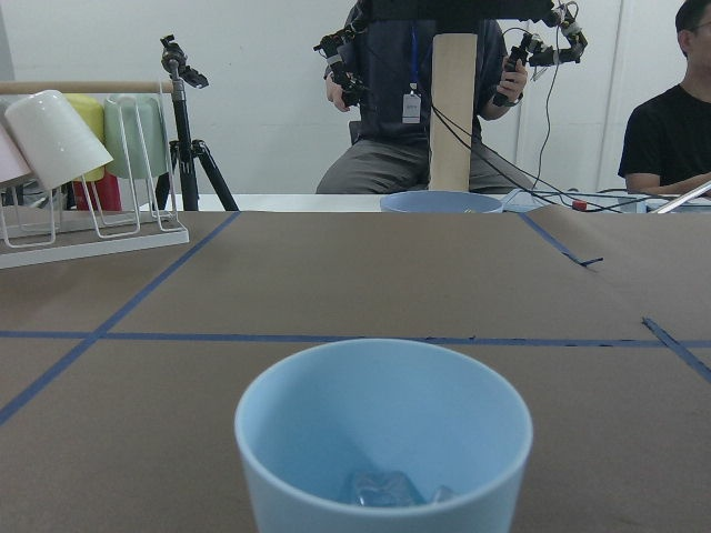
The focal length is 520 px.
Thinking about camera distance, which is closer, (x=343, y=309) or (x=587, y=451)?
(x=587, y=451)

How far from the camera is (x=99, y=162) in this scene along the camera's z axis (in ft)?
1.706

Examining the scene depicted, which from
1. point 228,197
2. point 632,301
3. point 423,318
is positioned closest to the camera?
point 423,318

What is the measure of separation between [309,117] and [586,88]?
131.2 centimetres

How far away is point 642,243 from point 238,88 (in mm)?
2196

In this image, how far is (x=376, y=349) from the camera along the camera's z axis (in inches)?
6.70

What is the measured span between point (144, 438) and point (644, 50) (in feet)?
9.121

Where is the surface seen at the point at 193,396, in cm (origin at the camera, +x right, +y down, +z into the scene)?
(-9.3, 7.3, 29.6)

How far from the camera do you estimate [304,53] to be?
7.795 feet

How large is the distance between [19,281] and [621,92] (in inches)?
104.08

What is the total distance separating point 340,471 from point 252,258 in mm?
384

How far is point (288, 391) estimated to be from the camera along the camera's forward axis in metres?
0.162

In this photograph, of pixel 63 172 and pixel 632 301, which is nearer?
pixel 632 301

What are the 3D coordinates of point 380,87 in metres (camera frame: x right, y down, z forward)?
(0.078, -0.584, 1.653)

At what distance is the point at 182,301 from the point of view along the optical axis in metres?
0.429

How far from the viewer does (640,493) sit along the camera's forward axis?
224 millimetres

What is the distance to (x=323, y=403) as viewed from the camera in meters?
0.170

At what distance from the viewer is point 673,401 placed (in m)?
0.290

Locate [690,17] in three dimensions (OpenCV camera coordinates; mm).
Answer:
(972, -735, 1491)

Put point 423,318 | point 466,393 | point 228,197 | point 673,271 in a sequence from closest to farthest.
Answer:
point 466,393
point 423,318
point 673,271
point 228,197

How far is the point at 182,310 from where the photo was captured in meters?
0.411

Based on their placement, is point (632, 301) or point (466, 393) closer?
point (466, 393)

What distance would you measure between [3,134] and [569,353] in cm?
53.5
